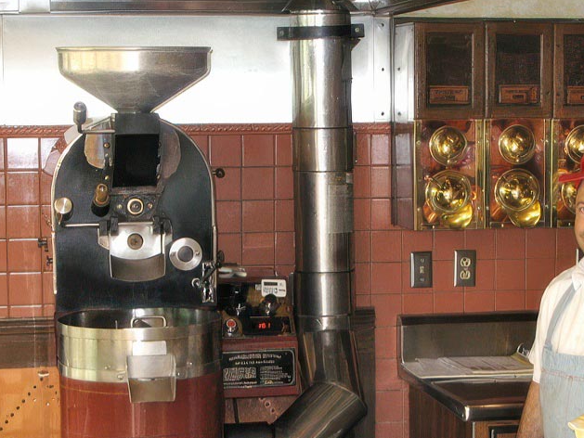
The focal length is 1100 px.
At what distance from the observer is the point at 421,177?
12.4ft

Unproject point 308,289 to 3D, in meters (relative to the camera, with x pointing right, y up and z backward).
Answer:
(0.06, -0.24, -3.80)

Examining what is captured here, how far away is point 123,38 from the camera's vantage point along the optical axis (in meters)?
3.99

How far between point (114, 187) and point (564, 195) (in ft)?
5.27

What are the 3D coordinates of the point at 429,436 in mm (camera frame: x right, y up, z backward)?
(487, -772, -3870)

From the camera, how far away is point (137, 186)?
3.18 metres

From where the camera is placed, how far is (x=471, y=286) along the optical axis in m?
4.13

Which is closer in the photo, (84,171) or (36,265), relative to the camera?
(84,171)

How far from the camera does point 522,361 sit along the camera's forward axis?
157 inches

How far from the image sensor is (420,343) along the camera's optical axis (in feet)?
13.5

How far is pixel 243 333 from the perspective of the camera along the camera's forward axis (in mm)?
3872

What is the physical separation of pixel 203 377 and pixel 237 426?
18.5 inches

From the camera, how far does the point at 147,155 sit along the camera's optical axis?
317 cm

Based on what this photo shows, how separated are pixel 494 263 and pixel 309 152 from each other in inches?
35.4

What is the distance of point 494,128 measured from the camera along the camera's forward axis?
3796mm

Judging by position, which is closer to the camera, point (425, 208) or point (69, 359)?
point (69, 359)

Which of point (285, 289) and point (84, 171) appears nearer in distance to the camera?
point (84, 171)

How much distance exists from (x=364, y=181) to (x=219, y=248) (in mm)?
589

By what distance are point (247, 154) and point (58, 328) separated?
45.5 inches

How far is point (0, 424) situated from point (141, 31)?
1475mm

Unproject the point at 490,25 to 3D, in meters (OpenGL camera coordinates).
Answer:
(0.69, 0.67, -3.75)
